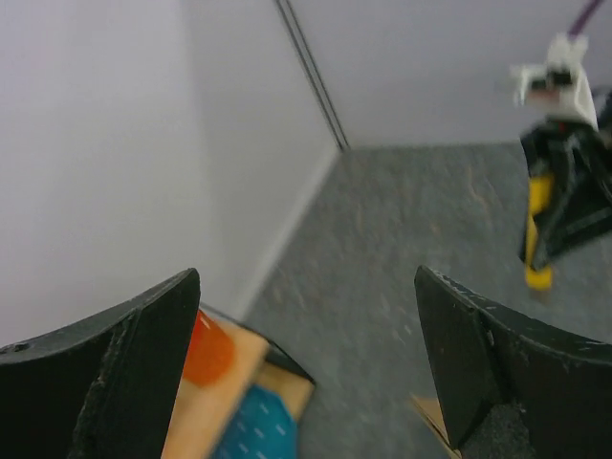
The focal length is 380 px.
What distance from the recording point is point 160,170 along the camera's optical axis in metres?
0.67

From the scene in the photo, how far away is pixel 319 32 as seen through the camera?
88.7 cm

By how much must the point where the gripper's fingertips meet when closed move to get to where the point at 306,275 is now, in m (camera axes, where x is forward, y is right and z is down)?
(0.680, -0.010, 0.081)

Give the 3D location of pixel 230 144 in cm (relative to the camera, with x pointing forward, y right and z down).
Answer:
(79.4, -17.1, -18.2)

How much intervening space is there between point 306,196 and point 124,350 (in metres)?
0.92

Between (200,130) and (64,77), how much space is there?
240 millimetres

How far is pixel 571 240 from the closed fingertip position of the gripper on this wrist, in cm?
29.7

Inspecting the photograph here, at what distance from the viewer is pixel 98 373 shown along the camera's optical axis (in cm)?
8.0

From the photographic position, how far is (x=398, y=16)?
0.78m

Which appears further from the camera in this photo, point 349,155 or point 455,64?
point 349,155

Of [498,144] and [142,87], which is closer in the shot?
[142,87]

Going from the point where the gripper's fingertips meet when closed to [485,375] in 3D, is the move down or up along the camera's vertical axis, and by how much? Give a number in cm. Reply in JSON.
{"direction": "down", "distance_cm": 1.7}

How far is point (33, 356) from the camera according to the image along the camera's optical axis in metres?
0.07

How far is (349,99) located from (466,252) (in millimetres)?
528

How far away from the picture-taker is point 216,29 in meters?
0.74

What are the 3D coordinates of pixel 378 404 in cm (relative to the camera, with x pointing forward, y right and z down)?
(58.7, 10.5, 27.4)

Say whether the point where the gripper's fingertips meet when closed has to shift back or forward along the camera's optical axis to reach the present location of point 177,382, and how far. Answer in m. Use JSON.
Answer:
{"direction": "back", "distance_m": 0.024}

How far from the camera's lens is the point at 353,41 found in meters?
0.87

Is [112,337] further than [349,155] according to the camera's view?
No

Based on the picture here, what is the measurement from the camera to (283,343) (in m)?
0.73

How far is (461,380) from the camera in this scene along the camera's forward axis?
106 mm

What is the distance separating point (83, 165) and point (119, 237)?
0.12 meters

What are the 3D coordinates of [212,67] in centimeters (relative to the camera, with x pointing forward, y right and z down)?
(73.8, -19.6, -32.3)

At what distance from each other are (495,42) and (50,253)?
34.33 inches

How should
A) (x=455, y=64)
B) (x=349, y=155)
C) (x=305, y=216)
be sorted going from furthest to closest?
(x=349, y=155)
(x=305, y=216)
(x=455, y=64)

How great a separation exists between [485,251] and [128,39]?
71.3cm

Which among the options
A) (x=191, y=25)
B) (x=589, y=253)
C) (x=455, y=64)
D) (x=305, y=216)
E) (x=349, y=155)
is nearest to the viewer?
(x=589, y=253)
